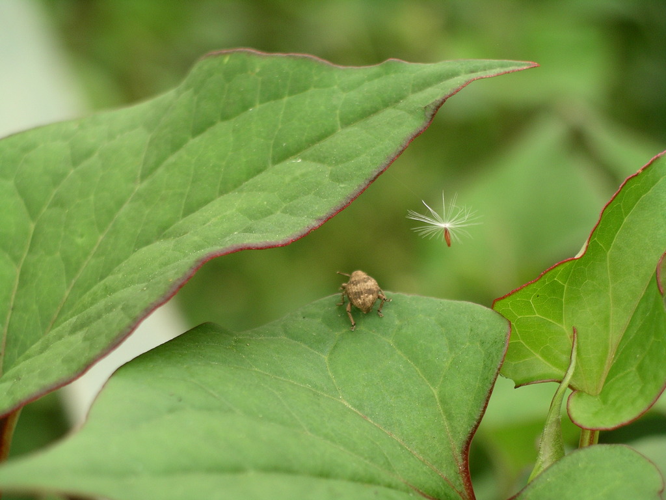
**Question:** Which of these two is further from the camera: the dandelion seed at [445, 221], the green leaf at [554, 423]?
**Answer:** Looking at the dandelion seed at [445, 221] and the green leaf at [554, 423], the one further back is the dandelion seed.

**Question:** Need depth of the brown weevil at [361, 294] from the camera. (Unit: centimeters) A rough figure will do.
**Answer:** Along the camera's viewing axis, the brown weevil at [361, 294] is 9 centimeters out.

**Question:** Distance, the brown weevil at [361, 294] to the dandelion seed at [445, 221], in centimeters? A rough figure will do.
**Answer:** The 3D distance between the brown weevil at [361, 294] and the dandelion seed at [445, 221] comes to 3 centimeters.

